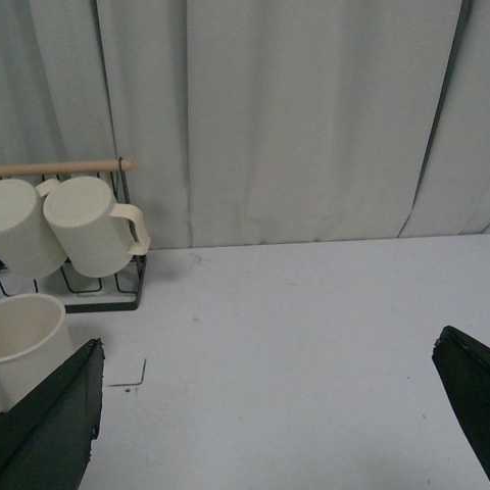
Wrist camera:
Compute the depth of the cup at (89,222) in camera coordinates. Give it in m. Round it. approx. 0.42 meters
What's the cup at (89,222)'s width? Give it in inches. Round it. approx. 3 inches
